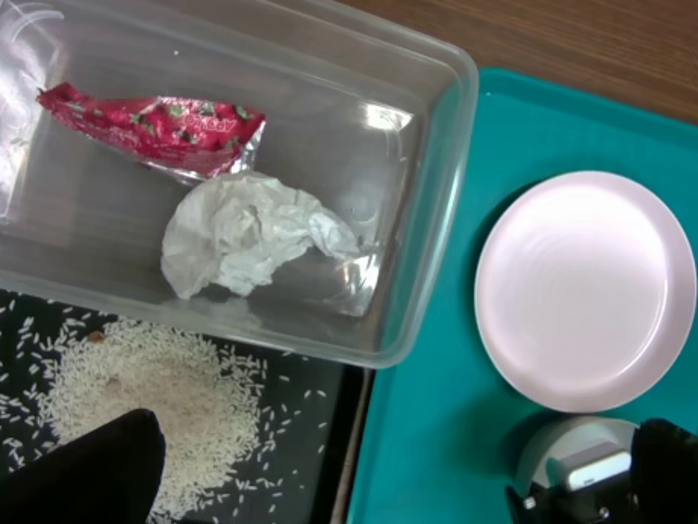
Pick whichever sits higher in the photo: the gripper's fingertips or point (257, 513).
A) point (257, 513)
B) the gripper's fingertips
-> B)
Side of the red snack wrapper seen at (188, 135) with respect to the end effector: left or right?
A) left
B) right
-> A)
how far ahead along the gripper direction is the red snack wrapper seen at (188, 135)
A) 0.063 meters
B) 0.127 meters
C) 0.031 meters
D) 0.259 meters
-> D)
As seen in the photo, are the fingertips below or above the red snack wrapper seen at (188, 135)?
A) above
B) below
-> B)
